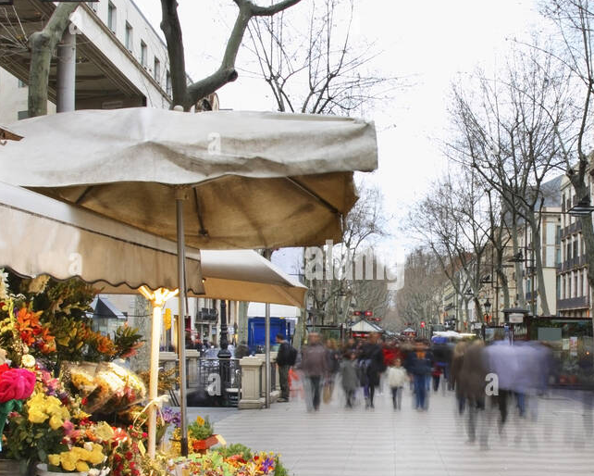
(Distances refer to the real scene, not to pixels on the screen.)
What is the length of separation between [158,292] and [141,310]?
516 inches

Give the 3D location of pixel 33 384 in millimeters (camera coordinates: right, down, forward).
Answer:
(-1205, 677, 4032)

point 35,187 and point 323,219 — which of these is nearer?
point 35,187

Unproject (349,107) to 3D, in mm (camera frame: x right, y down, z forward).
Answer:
(1702, -4140, 28191)

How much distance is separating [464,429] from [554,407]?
28.9 feet

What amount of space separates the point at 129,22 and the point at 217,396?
69.3 feet

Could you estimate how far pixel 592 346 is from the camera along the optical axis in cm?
3264

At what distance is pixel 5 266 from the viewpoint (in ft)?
12.6

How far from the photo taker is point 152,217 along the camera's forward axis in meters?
6.44

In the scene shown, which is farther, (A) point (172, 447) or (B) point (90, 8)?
(B) point (90, 8)

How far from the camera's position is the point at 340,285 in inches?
2412

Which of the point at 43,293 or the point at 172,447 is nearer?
the point at 43,293

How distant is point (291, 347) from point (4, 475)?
21.6 metres

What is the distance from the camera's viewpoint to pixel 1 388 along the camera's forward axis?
3.79 metres

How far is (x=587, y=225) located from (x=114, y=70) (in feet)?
55.0

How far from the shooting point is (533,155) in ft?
111

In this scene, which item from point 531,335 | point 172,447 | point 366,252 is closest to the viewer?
point 172,447

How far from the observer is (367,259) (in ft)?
204

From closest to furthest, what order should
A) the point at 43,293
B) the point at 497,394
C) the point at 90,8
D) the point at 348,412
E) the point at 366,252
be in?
1. the point at 43,293
2. the point at 497,394
3. the point at 348,412
4. the point at 90,8
5. the point at 366,252

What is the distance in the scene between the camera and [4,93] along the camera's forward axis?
31.8 metres

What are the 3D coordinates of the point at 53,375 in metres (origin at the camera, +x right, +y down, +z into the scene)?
(-1.43, 0.81, 5.16)

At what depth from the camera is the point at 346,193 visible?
5.58 meters

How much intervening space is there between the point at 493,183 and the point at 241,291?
92.3 feet
